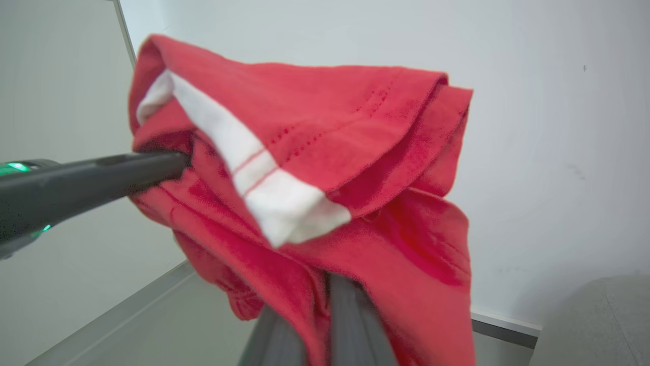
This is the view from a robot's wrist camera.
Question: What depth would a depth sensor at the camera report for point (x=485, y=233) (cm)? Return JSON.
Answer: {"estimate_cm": 51.8}

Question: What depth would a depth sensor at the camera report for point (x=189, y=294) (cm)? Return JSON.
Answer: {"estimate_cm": 90.5}

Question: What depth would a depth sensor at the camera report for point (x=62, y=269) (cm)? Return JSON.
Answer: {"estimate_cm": 61.4}

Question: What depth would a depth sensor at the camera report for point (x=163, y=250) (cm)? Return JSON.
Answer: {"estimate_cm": 82.5}

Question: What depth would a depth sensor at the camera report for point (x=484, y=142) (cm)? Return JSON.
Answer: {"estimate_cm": 45.1}

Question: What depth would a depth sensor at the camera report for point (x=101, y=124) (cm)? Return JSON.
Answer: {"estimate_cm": 65.0}

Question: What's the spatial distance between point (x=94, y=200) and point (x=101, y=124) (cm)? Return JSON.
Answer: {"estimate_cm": 79.2}

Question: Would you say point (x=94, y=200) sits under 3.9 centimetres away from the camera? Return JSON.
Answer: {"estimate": false}

